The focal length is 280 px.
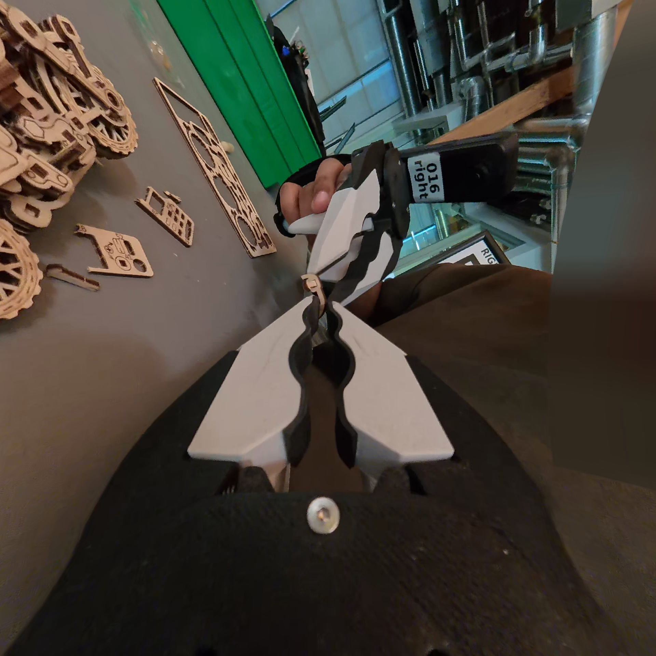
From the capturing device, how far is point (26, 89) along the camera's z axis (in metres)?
0.086

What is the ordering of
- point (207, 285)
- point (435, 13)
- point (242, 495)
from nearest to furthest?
point (242, 495)
point (207, 285)
point (435, 13)

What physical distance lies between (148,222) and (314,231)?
99 mm

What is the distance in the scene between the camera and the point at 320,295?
5.70 inches

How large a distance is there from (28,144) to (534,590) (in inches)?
6.09

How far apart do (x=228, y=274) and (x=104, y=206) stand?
9.3 cm

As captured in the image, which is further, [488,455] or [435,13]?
[435,13]

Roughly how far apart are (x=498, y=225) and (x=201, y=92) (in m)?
3.987

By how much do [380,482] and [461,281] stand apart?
37.8 cm

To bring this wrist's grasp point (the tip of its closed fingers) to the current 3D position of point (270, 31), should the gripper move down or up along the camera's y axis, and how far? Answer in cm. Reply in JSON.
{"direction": "up", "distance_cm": 140.8}

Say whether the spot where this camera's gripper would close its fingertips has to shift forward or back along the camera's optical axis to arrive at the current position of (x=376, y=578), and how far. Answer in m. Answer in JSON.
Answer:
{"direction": "back", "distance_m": 0.110}

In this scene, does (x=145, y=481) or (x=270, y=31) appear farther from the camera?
(x=270, y=31)

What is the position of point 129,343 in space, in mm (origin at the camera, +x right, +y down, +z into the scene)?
(-85, 7, 118)

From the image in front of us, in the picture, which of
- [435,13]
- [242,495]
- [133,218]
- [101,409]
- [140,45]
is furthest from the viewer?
[435,13]

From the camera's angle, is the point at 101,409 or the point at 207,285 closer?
the point at 101,409

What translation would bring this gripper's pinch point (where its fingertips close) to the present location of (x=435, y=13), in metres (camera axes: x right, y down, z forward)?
(1.421, -4.144, 3.486)

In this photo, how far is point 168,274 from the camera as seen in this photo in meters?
0.158

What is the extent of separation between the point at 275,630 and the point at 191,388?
0.059m

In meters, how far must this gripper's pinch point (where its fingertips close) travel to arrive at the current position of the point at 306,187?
0.152

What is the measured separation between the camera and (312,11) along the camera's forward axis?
480.2 cm

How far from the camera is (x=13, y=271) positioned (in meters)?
0.078

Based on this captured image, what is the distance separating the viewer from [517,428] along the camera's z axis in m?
0.204

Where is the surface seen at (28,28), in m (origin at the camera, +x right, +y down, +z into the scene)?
(-0.092, -0.092, 0.085)

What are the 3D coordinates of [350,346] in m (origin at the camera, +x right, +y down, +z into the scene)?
(0.008, 0.007, 0.099)

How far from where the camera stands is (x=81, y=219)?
4.76 inches

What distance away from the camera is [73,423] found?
8.9cm

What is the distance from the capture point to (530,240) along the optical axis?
2922 mm
